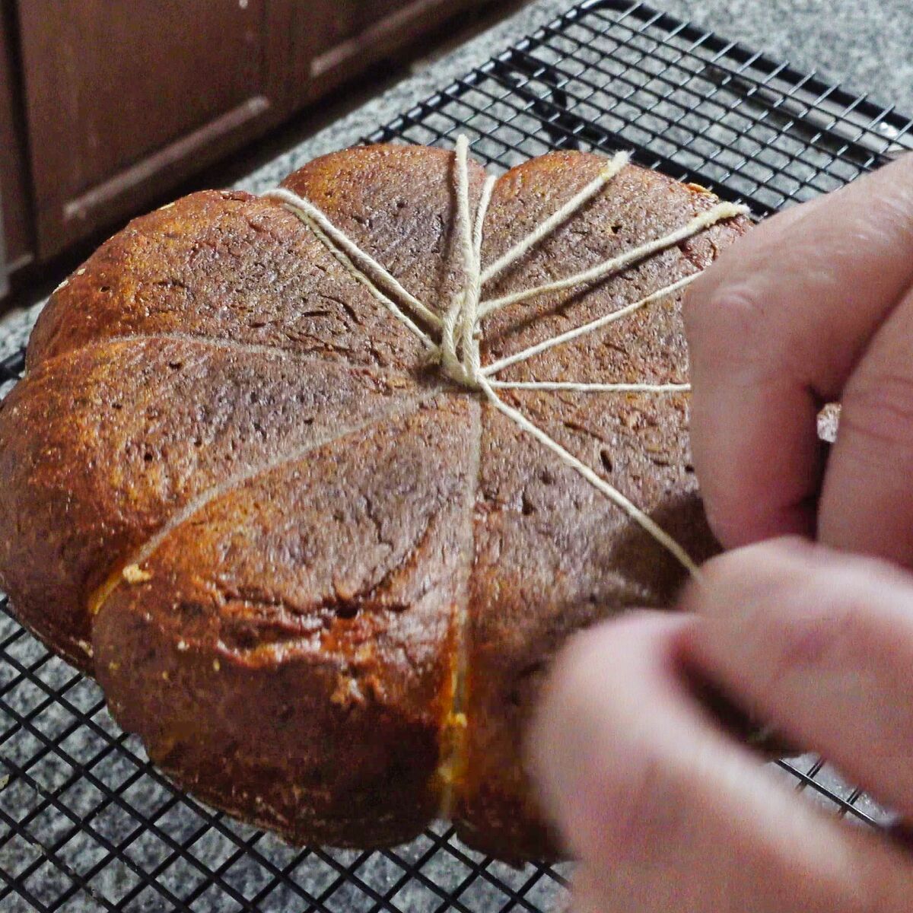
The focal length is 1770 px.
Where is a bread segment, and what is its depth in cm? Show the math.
Location: (305, 634)
Opposite edges: (217, 805), (429, 403)
Size in the image = sqrt((429 - 217)**2 + (805 - 403)**2) = 454 px
Actual size ~ 11.0 cm
Distance = focal length * actual size / size in the image = 1770 * 11.0 / 454 = 42.9 cm
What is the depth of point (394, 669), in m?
0.421
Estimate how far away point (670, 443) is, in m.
0.460
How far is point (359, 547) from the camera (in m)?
0.432
